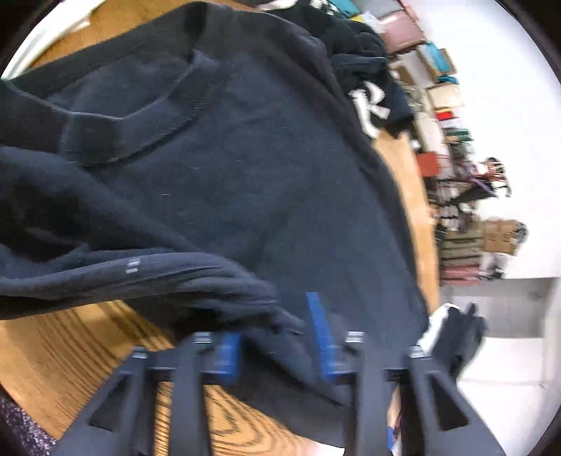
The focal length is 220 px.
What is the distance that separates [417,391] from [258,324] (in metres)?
0.081

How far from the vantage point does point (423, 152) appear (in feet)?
5.635

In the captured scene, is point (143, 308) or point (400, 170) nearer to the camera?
point (143, 308)

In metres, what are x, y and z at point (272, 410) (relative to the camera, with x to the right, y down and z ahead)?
(-0.004, 0.132, 0.129)

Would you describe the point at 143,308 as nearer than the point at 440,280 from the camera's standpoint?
Yes

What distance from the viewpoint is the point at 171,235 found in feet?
0.314

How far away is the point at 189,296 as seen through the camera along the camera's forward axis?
8.6cm

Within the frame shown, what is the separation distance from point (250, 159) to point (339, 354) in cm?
12.0

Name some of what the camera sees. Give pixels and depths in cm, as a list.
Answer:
- black T-shirt (267, 182): 14.0 cm

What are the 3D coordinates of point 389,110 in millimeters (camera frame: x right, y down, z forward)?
(164, -189, 246)

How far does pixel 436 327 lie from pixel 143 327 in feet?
1.963

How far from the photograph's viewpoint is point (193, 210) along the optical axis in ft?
0.360

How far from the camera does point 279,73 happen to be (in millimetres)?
146

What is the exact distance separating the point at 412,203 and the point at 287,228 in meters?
0.316

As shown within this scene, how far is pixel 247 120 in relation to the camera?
13.1 cm

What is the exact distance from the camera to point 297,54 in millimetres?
138

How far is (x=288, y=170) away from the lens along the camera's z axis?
15.2 cm

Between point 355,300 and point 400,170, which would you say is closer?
point 355,300
